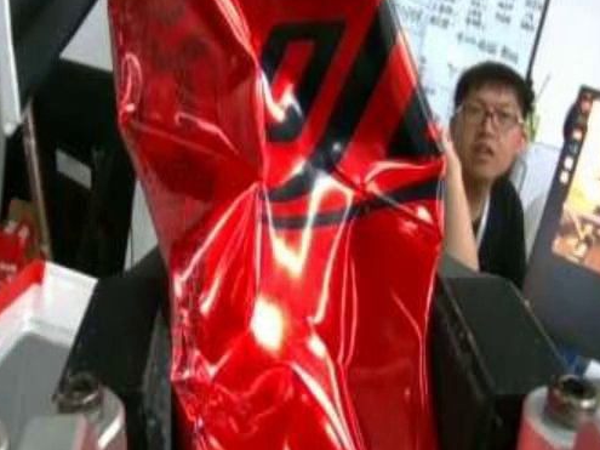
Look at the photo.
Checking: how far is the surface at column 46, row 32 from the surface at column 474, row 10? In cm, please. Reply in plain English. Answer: It comes to 215 centimeters.
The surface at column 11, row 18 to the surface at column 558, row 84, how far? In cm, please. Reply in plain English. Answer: approx 260 centimeters
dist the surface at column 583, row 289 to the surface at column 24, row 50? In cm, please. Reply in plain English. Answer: It comes to 103 centimeters.
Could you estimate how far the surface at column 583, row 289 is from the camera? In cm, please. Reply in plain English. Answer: The surface at column 583, row 289 sits about 102 centimeters away.
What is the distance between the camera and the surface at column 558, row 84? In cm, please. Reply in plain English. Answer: I'd say 294 centimeters.
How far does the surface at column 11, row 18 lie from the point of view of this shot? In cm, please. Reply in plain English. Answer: The surface at column 11, row 18 sits about 101 centimeters away.
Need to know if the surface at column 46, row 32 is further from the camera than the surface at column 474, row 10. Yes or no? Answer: No
